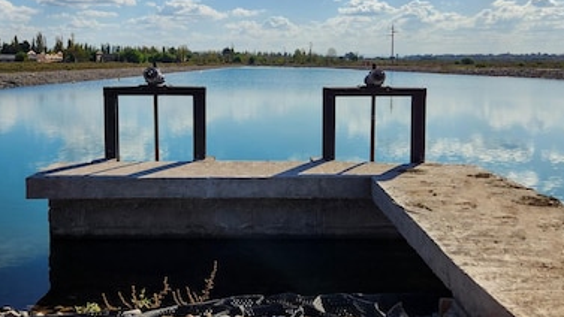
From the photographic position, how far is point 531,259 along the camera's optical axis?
5.81 m

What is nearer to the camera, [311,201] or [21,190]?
[311,201]

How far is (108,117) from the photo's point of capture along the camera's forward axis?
36.0 feet

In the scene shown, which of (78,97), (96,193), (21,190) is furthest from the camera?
(78,97)

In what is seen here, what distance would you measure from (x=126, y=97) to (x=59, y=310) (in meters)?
36.8

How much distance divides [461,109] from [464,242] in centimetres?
3128

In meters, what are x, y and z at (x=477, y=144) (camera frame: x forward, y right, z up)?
(22.60, 6.66, 0.49)

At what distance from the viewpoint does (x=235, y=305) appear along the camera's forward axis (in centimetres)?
596

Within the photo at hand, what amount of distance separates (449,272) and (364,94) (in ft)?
18.9

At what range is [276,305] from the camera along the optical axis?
592 cm

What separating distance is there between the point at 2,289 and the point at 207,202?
9.96ft

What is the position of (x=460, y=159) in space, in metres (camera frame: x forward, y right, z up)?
(18.96, 5.07, -0.02)

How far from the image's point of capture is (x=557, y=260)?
5.76 meters

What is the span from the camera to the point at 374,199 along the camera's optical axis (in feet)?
30.8

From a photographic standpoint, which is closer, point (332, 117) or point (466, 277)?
point (466, 277)

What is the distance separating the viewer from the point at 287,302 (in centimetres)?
603

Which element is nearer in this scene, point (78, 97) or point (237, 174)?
point (237, 174)

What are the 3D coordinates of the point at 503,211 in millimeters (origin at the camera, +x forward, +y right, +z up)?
(7713, 2555, -610)

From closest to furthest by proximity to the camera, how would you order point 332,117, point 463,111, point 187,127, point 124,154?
point 332,117, point 124,154, point 187,127, point 463,111

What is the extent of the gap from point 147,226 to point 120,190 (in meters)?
0.86

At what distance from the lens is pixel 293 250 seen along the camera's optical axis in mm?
9807

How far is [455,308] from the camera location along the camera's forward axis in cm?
575

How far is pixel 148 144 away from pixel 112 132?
33.3 feet
